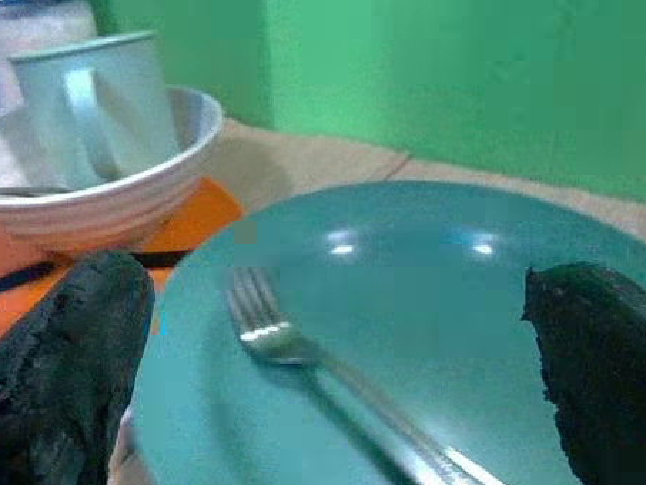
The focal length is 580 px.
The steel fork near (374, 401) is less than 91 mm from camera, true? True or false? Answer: False
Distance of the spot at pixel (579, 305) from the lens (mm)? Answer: ~86 mm
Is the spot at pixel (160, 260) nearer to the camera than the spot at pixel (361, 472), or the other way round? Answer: The spot at pixel (361, 472)
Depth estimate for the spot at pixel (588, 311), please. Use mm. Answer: ~84 mm
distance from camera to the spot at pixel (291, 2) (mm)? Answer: ~424 mm
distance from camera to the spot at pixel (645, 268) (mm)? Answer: ~258 mm
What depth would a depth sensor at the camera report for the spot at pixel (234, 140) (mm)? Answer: ~469 mm
